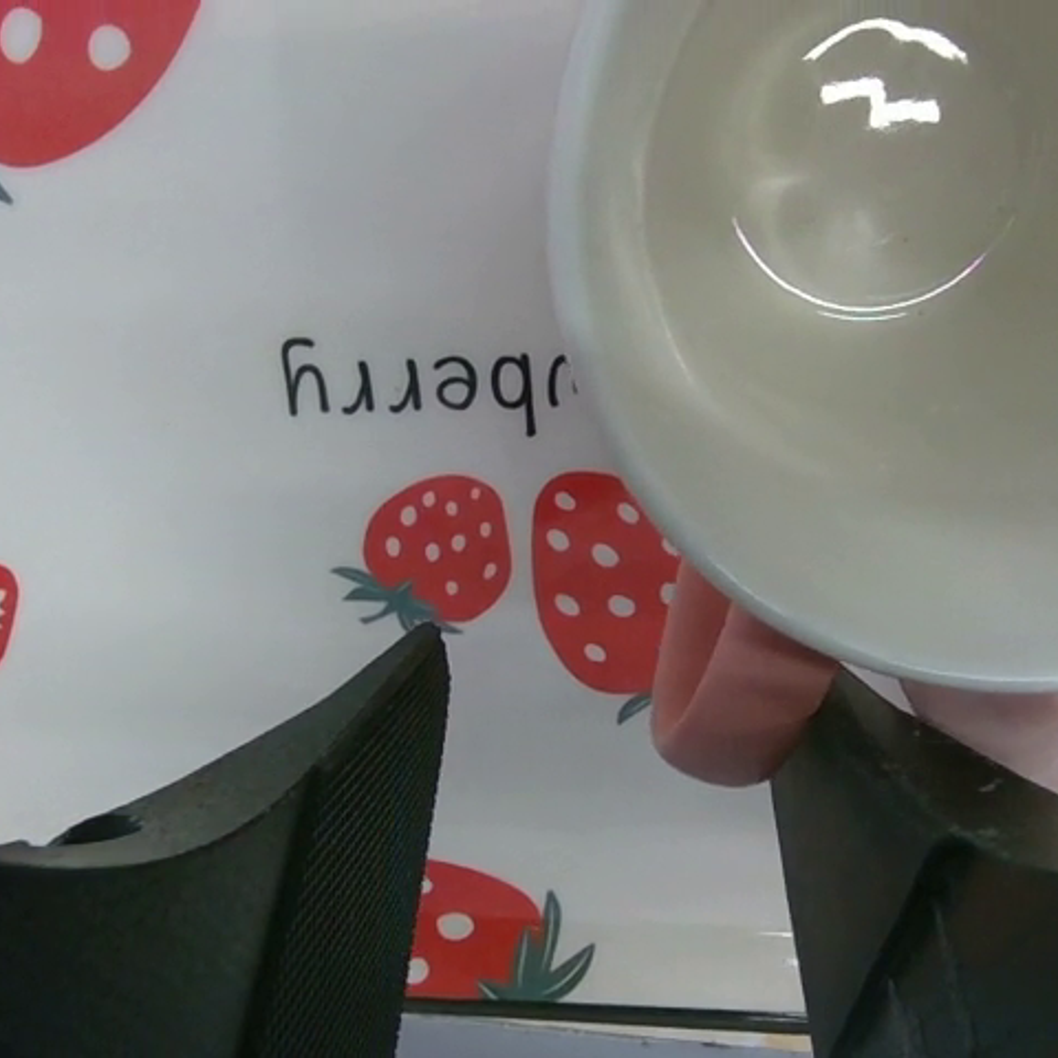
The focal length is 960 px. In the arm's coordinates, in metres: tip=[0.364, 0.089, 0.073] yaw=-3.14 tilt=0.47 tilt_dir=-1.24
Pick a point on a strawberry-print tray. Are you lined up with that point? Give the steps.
Strawberry-print tray: pixel (98, 252)
Going straight down, the gripper lands at: (646, 519)
Gap right in the image ≈ -0.109 m
Gap up in the image ≈ 0.052 m
Image right, in the arm's axes = (cos(yaw), sin(yaw)) = (cos(-3.14), sin(-3.14)) = (-1.000, -0.002)
Image up, in the arm's axes = (-sin(yaw), cos(yaw)) = (0.002, -1.000)
Move = gap right × image right + gap up × image up = -0.109 × (-1.000, -0.002) + 0.052 × (0.002, -1.000) = (0.109, -0.052) m
Goal = tip + move = (0.364, 0.089) + (0.109, -0.052) = (0.473, 0.037) m
Length of the move = √(0.109² + (-0.052)²) = 0.121 m
Lined up (within 0.02 m)? 0.121 ≥ 0.02, so no
